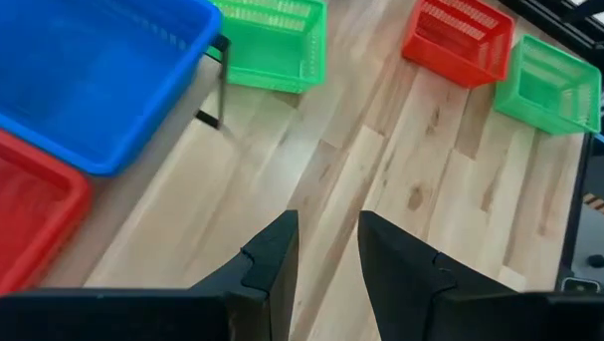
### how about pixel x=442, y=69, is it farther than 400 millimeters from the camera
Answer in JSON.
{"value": true}

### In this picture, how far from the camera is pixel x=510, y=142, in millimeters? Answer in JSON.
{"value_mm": 501}

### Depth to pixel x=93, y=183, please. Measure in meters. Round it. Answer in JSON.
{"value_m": 0.21}

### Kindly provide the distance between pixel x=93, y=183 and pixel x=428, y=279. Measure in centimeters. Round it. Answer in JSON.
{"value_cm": 22}

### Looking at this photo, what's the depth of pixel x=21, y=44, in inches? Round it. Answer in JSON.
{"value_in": 8}

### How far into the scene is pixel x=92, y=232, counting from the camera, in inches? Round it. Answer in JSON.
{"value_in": 8}

